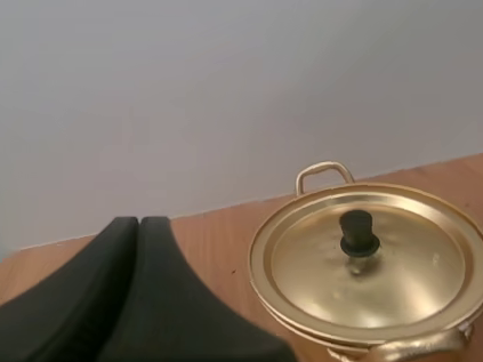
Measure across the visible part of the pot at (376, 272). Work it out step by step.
Physical size ≈ 16.5 cm
Edges: (258, 232), (471, 327)
Size in the image = √((471 - 258)² + (327 - 232)²) = 233 px
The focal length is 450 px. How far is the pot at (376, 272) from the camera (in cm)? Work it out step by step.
Depth = focal length × physical size / size in the image = 450 × 16.5 / 233 = 31.9 cm
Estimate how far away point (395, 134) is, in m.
0.515
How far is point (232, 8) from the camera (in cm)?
45.8
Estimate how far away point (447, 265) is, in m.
0.299
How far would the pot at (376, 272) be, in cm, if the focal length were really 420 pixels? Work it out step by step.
Depth = focal length × physical size / size in the image = 420 × 16.5 / 233 = 29.7 cm
